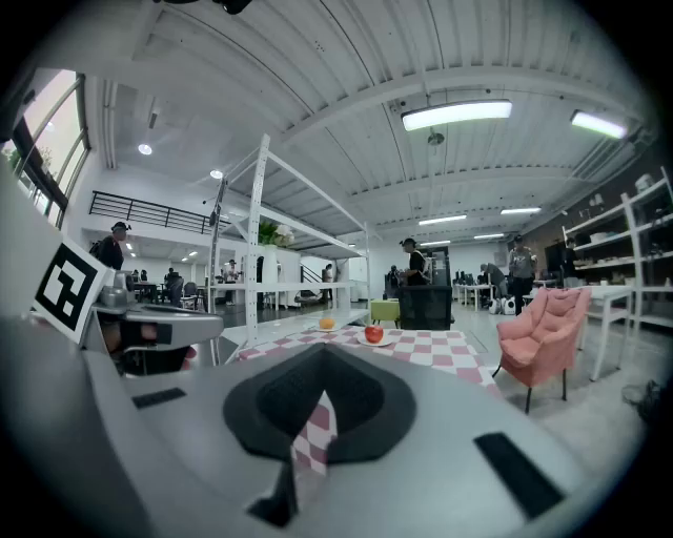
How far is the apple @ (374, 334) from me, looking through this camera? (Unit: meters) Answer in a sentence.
The apple @ (374, 334) lies at roughly 0.60m from the camera.
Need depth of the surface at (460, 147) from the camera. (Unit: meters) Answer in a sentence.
In camera coordinates, the surface at (460, 147) has a depth of 1.57m.
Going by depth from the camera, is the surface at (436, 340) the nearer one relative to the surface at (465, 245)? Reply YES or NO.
YES
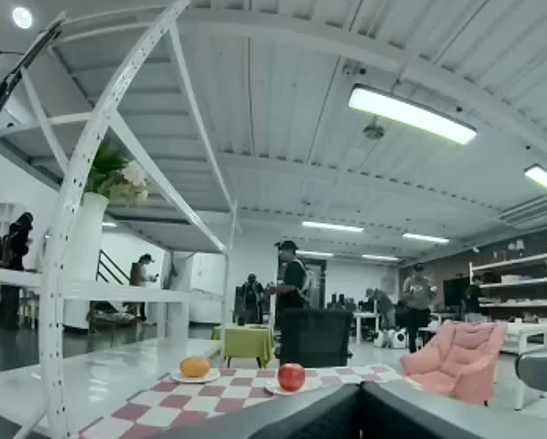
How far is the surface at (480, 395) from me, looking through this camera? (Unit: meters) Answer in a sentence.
The surface at (480, 395) lies at roughly 0.83m from the camera.
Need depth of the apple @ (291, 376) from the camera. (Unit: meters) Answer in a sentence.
In camera coordinates, the apple @ (291, 376) has a depth of 0.56m.
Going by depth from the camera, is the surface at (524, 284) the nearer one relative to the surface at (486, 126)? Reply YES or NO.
NO
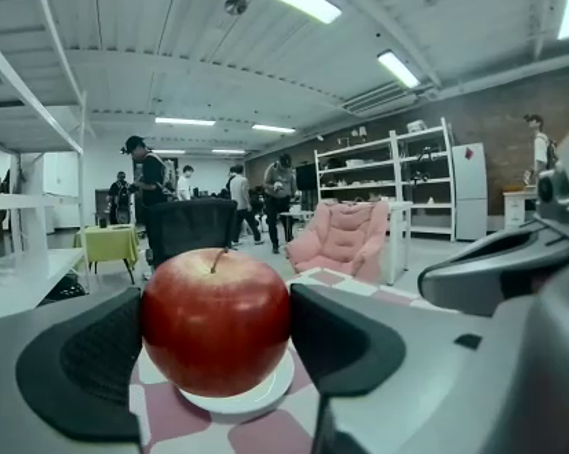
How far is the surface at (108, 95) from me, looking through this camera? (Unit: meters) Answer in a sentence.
The surface at (108, 95) lies at roughly 2.08m from the camera.
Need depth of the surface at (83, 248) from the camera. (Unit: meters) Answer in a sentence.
In camera coordinates, the surface at (83, 248) has a depth of 1.15m.
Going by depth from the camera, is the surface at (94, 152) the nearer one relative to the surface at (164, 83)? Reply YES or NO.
NO
